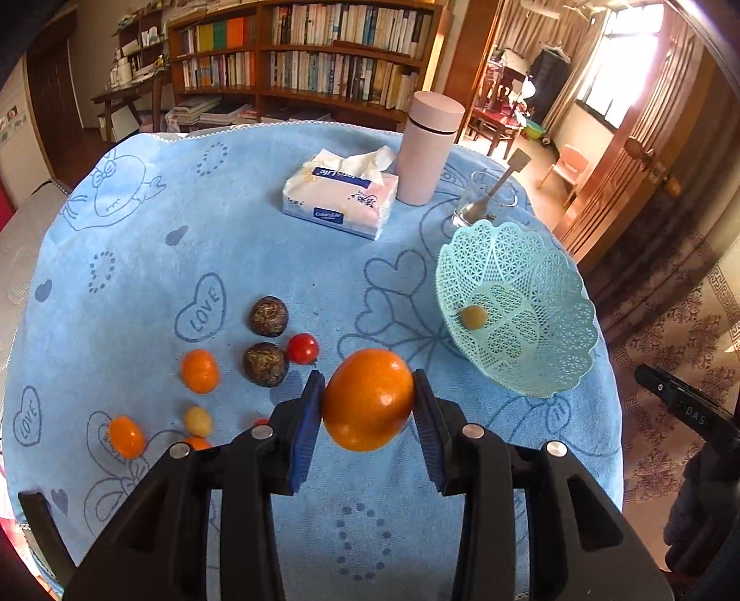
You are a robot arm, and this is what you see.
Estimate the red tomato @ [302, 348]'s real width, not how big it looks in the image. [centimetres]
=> 3 cm
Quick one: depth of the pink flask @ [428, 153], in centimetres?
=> 31 cm
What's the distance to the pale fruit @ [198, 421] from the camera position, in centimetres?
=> 20 cm
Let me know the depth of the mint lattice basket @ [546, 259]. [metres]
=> 0.31 m
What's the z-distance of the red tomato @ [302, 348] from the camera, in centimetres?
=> 24 cm
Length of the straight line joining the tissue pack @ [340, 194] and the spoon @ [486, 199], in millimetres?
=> 182 mm
